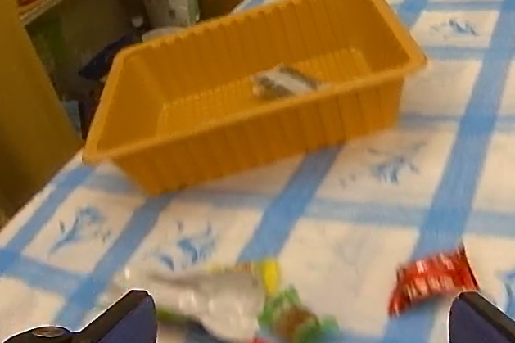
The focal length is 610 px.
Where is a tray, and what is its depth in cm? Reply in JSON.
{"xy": [197, 141], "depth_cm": 46.5}
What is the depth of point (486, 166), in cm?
42.9
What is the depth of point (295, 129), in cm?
47.7
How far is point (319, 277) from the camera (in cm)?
38.6
